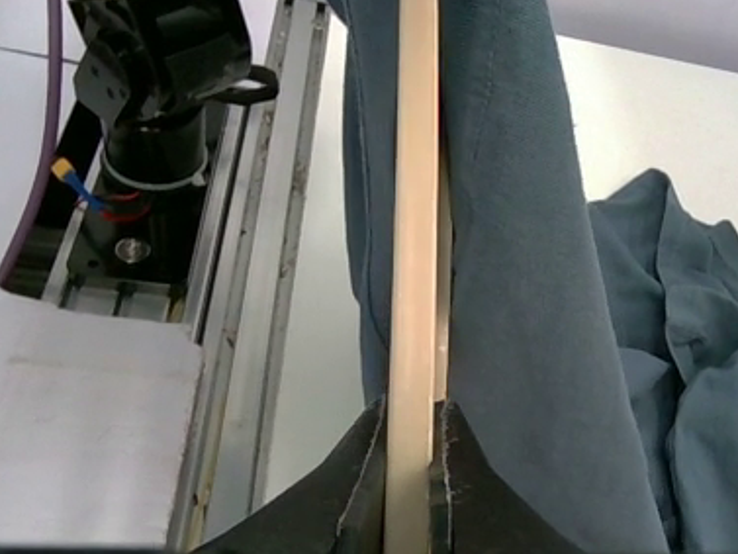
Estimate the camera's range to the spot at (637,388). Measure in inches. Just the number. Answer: 17.1
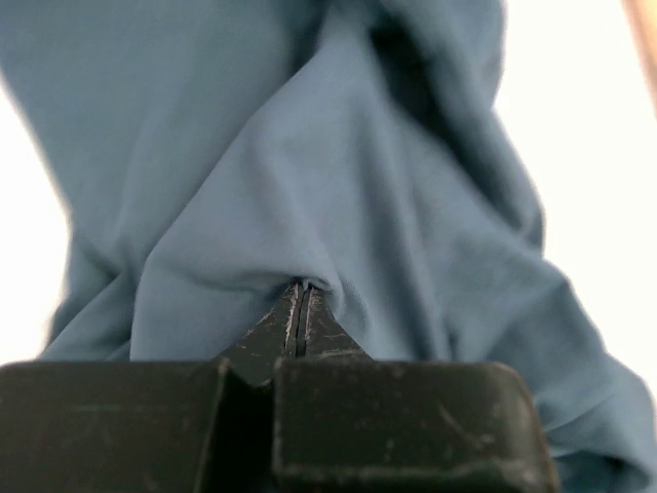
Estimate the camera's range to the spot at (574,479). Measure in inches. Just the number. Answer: 7.7
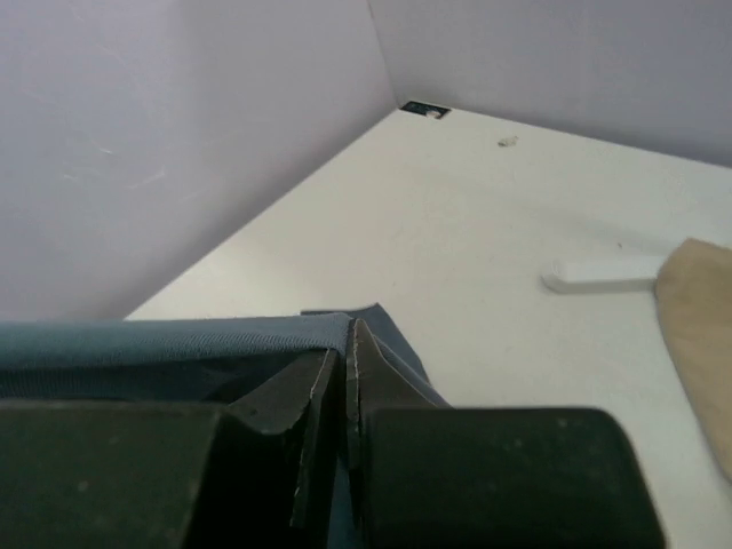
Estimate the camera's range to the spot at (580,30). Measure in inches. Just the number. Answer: 21.9
